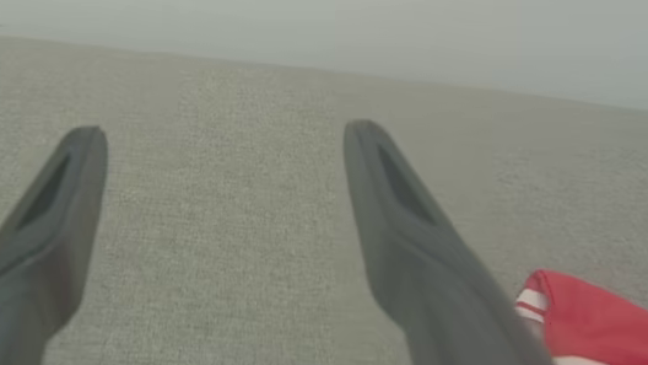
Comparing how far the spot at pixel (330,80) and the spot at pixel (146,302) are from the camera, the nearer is the spot at pixel (146,302).
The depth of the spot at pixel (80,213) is 83 mm.
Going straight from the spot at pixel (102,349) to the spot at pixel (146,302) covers 28 mm.
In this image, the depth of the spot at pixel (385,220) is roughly 83 mm.
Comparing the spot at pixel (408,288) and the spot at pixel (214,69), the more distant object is the spot at pixel (214,69).
